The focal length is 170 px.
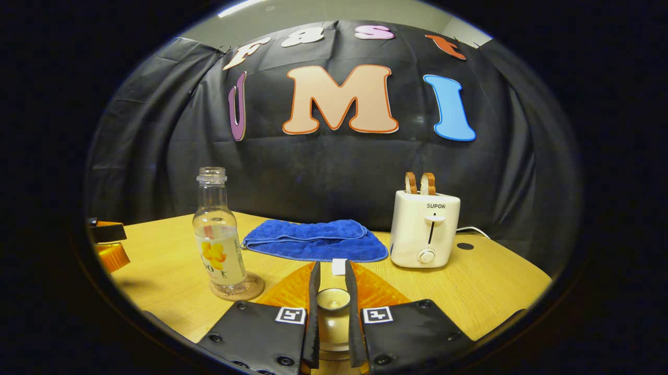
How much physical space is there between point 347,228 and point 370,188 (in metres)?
0.168

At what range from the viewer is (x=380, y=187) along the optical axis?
526 mm

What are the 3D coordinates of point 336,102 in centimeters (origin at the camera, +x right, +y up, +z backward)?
(0.5, 34.9, -49.5)

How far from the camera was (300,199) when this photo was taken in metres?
0.601

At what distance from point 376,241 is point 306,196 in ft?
0.997

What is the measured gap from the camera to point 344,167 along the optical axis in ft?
1.772

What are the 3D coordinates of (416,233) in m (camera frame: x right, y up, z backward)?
(0.157, -0.090, -0.281)

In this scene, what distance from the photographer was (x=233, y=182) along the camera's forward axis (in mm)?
654

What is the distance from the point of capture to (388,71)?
1.458ft

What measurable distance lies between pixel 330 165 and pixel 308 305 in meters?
0.508

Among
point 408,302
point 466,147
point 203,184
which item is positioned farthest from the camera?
point 466,147

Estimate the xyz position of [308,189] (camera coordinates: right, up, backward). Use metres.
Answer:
(-0.093, 0.011, -0.585)

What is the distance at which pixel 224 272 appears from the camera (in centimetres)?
15.6

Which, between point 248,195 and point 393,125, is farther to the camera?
point 248,195

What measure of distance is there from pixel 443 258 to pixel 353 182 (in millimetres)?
377

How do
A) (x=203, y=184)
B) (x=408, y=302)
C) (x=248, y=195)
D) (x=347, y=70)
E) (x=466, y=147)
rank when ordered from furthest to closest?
(x=248, y=195) > (x=347, y=70) > (x=466, y=147) > (x=203, y=184) > (x=408, y=302)

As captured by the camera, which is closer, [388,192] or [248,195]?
[388,192]

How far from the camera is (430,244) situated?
267 millimetres

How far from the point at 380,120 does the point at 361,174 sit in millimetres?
216

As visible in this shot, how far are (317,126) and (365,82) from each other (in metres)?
0.264

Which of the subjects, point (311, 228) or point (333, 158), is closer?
point (311, 228)

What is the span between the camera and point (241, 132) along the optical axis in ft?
1.916

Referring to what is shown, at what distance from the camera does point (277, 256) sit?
1.112ft
